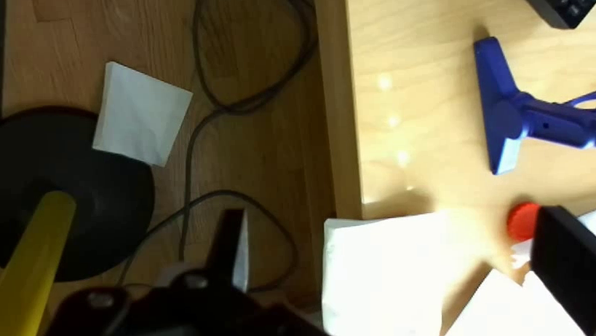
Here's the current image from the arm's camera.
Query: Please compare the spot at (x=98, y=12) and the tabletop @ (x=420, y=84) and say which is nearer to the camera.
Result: the tabletop @ (x=420, y=84)
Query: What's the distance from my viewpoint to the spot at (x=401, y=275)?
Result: 15.4 inches
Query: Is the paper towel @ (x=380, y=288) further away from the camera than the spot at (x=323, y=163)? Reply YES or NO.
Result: NO
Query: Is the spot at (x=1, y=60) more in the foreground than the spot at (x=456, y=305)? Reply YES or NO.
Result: NO
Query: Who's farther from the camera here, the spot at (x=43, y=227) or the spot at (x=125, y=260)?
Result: the spot at (x=125, y=260)
